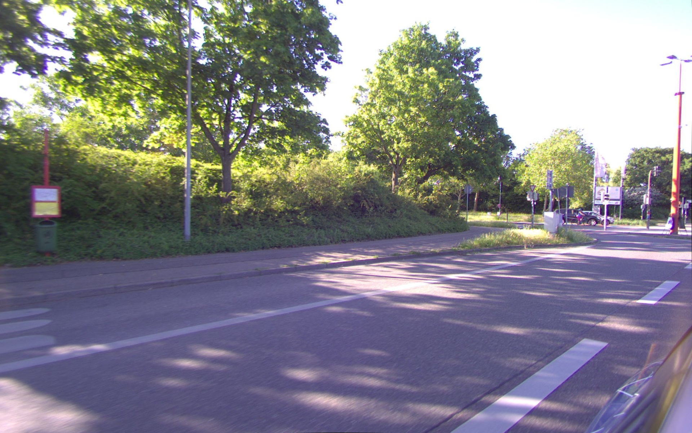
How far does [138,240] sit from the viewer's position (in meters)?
10.0

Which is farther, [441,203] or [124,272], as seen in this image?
[441,203]

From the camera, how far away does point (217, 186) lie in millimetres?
15533

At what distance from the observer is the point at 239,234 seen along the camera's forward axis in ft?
39.5

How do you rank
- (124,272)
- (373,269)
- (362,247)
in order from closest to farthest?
(124,272) < (373,269) < (362,247)

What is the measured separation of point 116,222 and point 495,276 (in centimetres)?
1071

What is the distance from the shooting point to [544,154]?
48.5 metres

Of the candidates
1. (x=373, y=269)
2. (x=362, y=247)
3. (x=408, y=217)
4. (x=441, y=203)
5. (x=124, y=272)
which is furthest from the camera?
(x=441, y=203)

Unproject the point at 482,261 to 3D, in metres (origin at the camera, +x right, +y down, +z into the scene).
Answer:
(4.38, 1.46, 11.13)

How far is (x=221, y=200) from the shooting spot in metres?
14.4

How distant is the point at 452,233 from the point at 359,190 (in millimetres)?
5740

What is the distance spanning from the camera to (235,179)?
1616 centimetres

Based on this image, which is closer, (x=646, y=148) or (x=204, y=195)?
(x=204, y=195)

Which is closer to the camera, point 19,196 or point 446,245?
point 19,196

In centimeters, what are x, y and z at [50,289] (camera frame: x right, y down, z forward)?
(-518, 131, 637)

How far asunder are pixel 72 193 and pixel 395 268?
9.12 metres

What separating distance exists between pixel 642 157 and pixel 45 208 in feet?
299

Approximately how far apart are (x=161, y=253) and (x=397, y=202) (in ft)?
40.4

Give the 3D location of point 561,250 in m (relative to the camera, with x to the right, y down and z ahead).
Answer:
(8.71, 1.43, 14.15)

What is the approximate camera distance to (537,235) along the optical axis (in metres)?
16.4

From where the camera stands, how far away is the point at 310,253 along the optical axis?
11281 mm

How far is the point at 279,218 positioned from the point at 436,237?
7584 mm

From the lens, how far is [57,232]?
32.1 ft
